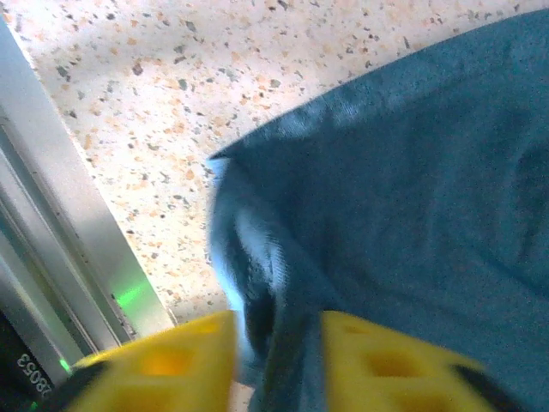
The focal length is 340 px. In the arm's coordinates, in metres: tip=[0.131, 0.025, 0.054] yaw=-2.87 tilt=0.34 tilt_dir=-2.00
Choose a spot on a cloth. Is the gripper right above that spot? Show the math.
Cloth: pixel (388, 203)
Where the gripper would land: (279, 328)
Gap right in the picture ≈ 0.055 m
Gap up in the picture ≈ 0.024 m
Picture right, in the arm's axes = (cos(yaw), sin(yaw)) = (cos(-2.87), sin(-2.87)) = (-0.963, -0.268)
Picture up, in the arm's axes = (-sin(yaw), cos(yaw)) = (0.268, -0.963)
Move = gap right × picture right + gap up × picture up = 0.055 × (-0.963, -0.268) + 0.024 × (0.268, -0.963) = (-0.047, -0.038) m
Goal = tip + move = (0.131, 0.025) + (-0.047, -0.038) = (0.084, -0.013) m
Distance to move = √((-0.047)² + (-0.038)²) = 0.060 m
Lined up (within 0.02 m)? 0.060 ≥ 0.02, so no
